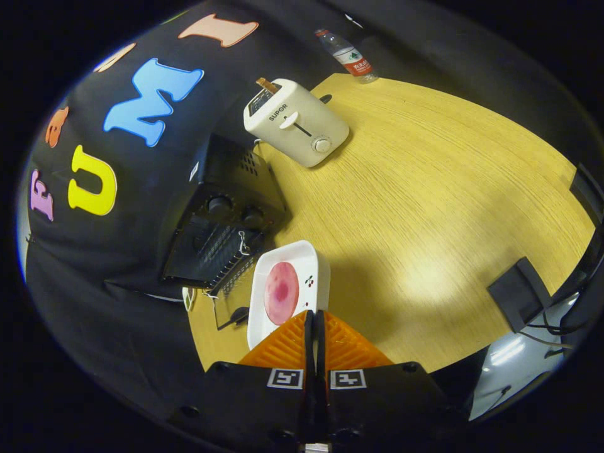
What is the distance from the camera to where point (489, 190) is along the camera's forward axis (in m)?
0.157

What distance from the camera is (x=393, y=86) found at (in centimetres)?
34.4

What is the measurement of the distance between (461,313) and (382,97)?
1.653 feet

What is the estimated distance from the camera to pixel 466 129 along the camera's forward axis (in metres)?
0.194

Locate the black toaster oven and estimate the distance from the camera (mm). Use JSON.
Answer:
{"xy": [223, 213], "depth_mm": 306}

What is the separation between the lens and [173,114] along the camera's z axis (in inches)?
18.94

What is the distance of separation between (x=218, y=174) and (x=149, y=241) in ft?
2.394

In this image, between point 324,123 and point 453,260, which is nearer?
point 453,260

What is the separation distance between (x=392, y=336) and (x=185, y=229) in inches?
14.09

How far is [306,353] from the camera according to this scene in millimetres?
85

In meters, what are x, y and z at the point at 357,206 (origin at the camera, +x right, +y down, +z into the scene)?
(0.084, -0.035, 0.299)

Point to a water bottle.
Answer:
(347, 55)

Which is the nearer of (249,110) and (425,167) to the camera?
(425,167)

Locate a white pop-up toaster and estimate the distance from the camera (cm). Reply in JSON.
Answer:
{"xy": [296, 123], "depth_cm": 28.8}

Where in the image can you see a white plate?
(309, 263)

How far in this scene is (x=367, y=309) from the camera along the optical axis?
8.59 inches

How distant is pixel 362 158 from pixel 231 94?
0.568 meters

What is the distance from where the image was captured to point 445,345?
131 millimetres

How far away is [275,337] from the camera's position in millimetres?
102

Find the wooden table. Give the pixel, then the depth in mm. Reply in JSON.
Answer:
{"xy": [434, 207], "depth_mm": 214}

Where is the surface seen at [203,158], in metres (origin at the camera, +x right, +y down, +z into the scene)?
(-0.179, -0.138, 0.314)

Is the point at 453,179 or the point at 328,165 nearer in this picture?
the point at 453,179

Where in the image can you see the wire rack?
(233,270)
